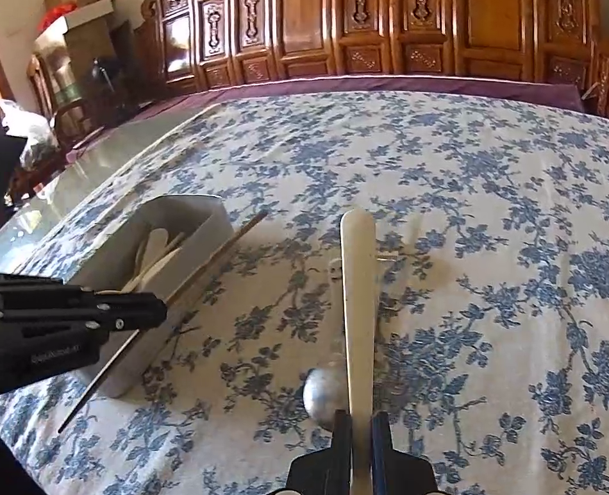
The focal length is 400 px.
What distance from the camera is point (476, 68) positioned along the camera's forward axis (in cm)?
114.5

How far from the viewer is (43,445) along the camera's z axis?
26.1 cm

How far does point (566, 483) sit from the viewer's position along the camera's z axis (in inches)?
6.09

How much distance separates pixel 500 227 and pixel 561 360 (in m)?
0.16

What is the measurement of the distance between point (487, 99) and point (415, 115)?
15.8 centimetres

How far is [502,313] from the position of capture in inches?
10.35

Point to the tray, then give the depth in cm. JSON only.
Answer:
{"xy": [209, 227], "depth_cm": 35.7}

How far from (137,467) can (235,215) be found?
0.30 meters

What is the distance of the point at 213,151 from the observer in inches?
25.83

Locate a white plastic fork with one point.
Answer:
(358, 304)

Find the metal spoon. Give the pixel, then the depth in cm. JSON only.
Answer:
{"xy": [325, 395], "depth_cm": 23.6}

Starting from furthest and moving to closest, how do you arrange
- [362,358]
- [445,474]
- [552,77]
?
[552,77] → [445,474] → [362,358]

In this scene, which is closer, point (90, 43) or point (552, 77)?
point (552, 77)

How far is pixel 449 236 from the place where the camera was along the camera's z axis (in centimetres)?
34.5

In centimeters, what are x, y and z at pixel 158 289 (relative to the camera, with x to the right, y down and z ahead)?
(-12.0, 3.0, 30.9)

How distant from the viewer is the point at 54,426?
276mm

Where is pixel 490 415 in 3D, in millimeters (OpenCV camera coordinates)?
(112, 99, 204)

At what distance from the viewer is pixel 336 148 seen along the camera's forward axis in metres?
0.55

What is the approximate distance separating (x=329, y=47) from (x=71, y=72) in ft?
4.45

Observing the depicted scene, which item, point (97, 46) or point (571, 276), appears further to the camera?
point (97, 46)
